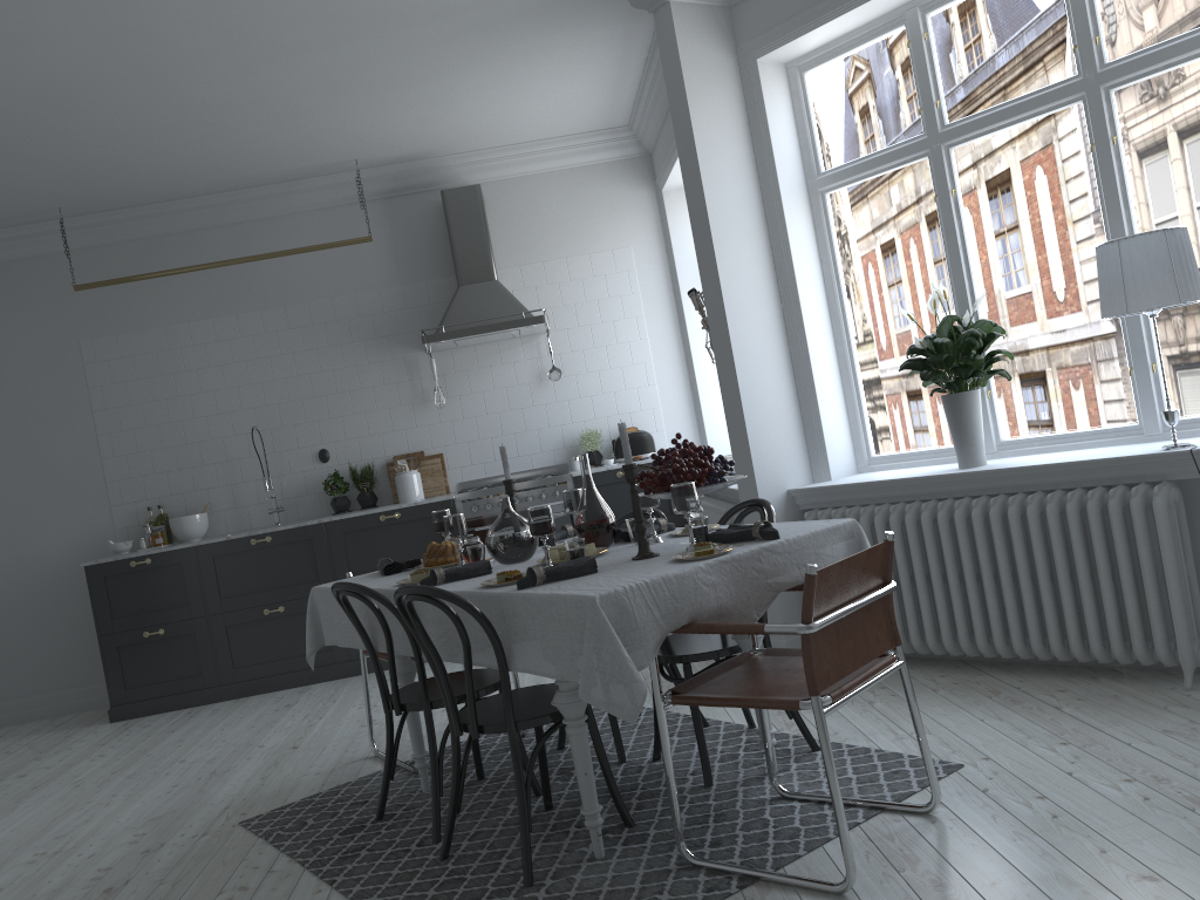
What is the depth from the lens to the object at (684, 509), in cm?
320.2
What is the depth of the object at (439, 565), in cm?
417.6
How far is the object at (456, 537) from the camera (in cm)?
381.6
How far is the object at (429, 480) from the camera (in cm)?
726.3
